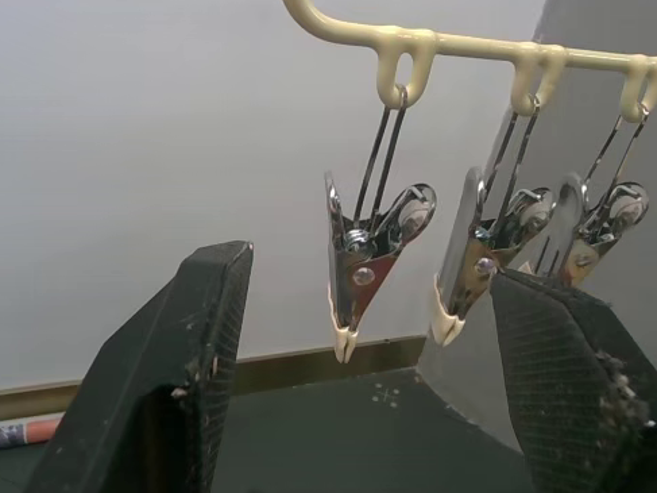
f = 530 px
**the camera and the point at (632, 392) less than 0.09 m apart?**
Yep.

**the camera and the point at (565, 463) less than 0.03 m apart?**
Nope.

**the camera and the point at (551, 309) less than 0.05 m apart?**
Nope.

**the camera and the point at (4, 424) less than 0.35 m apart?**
Nope.

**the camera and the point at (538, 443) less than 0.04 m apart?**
Nope.

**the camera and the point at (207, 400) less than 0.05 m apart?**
Nope.

